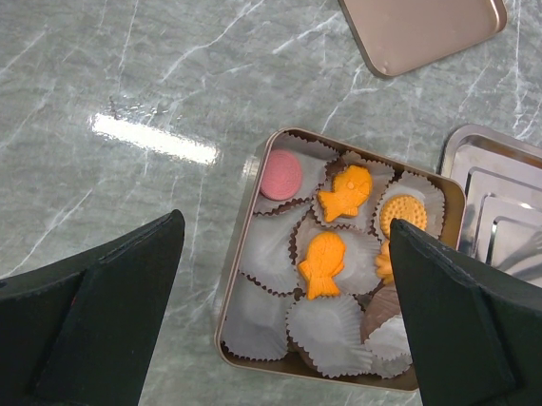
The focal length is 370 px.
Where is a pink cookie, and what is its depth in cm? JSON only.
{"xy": [283, 175], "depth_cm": 32.2}
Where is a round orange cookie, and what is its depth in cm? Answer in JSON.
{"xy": [401, 206], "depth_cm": 35.7}
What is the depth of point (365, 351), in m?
0.322
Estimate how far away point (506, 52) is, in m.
0.421
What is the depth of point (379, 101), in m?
0.372
